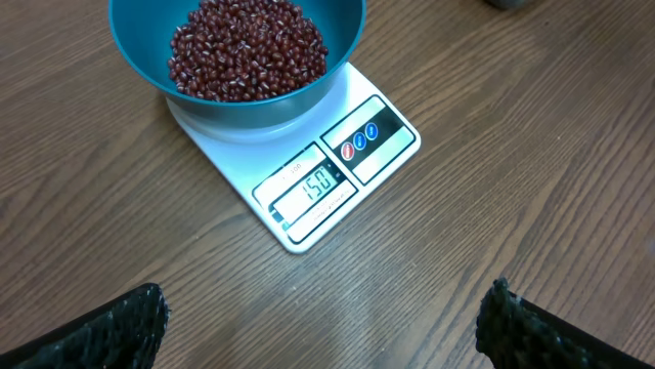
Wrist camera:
pointing at the blue bowl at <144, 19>: required horizontal and vertical move

13.5 centimetres left and 7.5 centimetres up.

The display at <310, 190> within 10 centimetres of the fingers' ends?

No.

Looking down the gripper's axis, how far ahead of the tips is the white scale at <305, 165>?

~18.0 centimetres.

